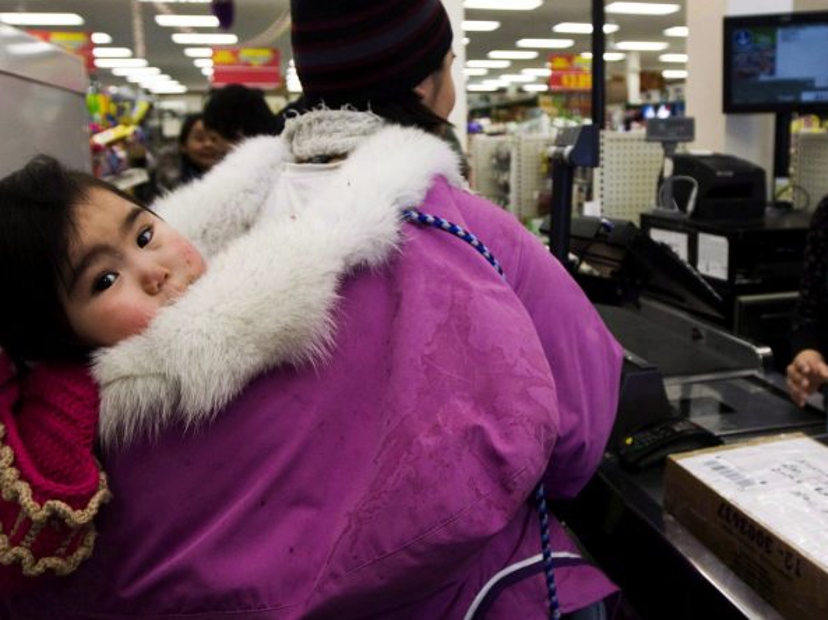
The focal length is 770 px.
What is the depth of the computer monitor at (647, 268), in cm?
163.0
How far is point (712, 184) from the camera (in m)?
2.71
